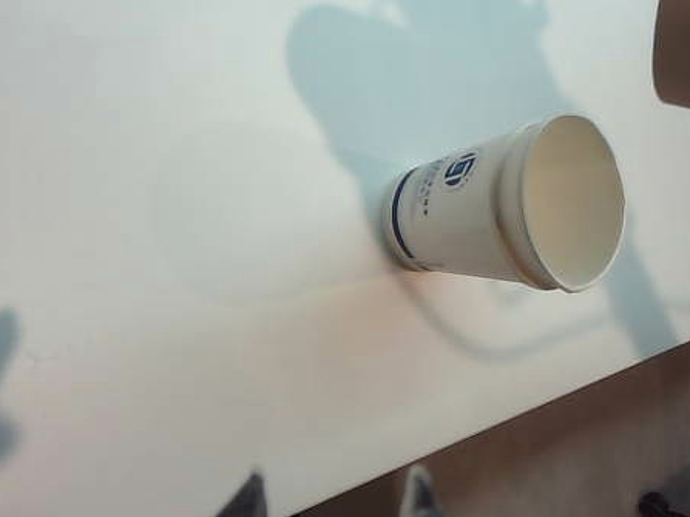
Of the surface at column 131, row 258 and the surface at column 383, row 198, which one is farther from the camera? the surface at column 383, row 198
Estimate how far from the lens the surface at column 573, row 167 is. about 30.4 cm
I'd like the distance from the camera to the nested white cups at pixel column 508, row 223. about 27.6 cm
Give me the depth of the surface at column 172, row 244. about 28.8 cm
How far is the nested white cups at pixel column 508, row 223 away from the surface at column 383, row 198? about 9.0 cm
